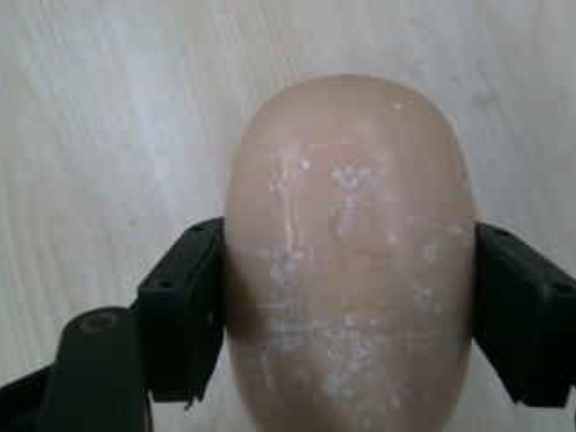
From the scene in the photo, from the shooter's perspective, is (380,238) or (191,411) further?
(191,411)

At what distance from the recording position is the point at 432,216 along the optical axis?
0.247 ft

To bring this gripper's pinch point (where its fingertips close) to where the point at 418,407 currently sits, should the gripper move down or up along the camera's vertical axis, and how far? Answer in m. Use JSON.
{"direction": "down", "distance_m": 0.030}

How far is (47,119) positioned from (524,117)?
0.514ft

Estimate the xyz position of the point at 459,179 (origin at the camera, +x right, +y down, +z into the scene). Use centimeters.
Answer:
(3.7, -0.8, 8.1)

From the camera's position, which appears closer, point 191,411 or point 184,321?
point 184,321

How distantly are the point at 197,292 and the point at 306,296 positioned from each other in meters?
0.020

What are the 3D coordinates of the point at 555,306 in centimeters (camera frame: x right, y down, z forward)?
(4.4, 1.5, 6.2)

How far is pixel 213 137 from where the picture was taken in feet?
0.425

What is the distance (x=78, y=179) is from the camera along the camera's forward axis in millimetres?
132

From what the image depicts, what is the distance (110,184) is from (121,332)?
81 mm

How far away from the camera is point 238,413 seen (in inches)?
5.10

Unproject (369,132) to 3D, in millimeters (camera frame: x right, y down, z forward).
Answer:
(16, -16, 75)

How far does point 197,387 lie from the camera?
71mm

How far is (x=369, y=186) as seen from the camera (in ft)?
0.239

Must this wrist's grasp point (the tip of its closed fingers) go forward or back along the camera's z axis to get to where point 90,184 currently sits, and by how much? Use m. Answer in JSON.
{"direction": "forward", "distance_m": 0.020}

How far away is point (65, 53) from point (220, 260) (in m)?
0.100

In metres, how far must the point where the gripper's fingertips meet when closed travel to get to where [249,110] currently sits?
0.052

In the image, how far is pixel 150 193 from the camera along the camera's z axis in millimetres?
131

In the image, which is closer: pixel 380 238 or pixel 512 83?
pixel 380 238

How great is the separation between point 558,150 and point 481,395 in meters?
0.083

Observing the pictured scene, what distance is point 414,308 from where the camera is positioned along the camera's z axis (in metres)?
0.072

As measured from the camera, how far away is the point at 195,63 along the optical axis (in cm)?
13.0

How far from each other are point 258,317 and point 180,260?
0.061ft

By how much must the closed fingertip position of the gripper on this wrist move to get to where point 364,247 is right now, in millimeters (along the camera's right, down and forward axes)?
(0, -1, -40)
